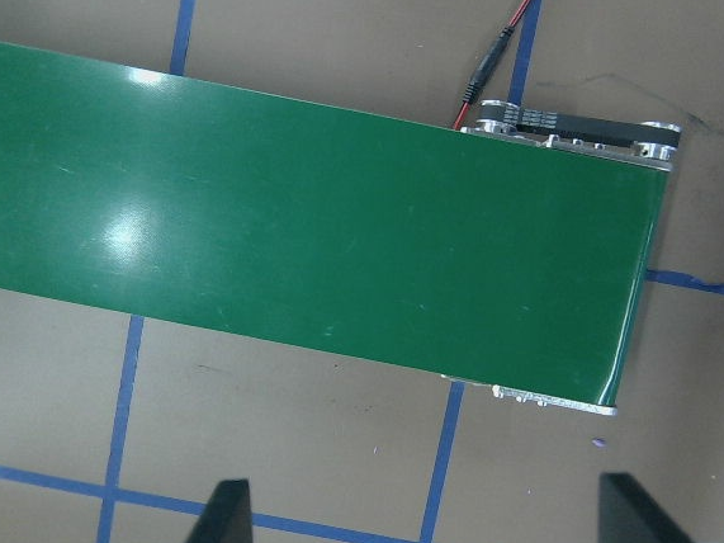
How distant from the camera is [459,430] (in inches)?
17.20

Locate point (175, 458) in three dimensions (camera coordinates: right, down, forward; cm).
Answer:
(-14.1, 14.1, 44.7)

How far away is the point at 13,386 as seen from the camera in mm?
446

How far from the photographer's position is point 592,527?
1.446 ft

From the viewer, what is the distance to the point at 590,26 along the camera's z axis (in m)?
0.406

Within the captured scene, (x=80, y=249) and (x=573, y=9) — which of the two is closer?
(x=80, y=249)

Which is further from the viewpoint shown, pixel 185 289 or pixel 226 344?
pixel 226 344

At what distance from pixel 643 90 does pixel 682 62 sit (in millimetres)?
33

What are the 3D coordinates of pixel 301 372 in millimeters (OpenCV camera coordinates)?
(-45, 75, 437)

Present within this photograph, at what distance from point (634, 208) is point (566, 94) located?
108mm

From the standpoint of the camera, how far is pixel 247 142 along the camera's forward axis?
0.358 meters

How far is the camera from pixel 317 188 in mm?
359

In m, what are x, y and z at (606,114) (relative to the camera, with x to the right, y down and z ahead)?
(0.174, -0.111, 0.411)

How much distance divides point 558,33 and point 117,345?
1.280 feet

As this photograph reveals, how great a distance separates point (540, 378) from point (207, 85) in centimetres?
27.1

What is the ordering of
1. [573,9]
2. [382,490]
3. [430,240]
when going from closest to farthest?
[430,240]
[573,9]
[382,490]

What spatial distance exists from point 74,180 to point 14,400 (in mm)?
194

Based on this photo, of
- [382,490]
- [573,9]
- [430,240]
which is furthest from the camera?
[382,490]

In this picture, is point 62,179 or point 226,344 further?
point 226,344

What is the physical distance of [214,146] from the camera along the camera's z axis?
0.359 metres

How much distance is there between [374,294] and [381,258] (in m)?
0.023

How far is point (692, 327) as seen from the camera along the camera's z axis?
16.67 inches

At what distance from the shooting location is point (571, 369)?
36.0 centimetres
